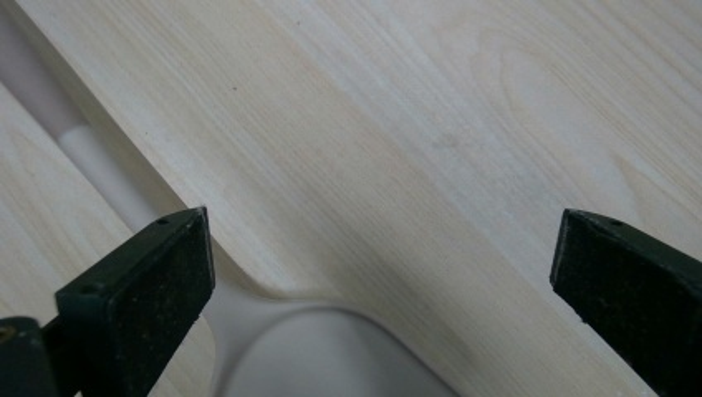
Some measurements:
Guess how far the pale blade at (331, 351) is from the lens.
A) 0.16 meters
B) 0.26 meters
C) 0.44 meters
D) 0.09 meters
A) 0.16 meters
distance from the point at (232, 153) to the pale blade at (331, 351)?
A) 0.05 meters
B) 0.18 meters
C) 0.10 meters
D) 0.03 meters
C) 0.10 meters
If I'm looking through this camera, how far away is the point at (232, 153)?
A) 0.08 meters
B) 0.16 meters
B) 0.16 meters
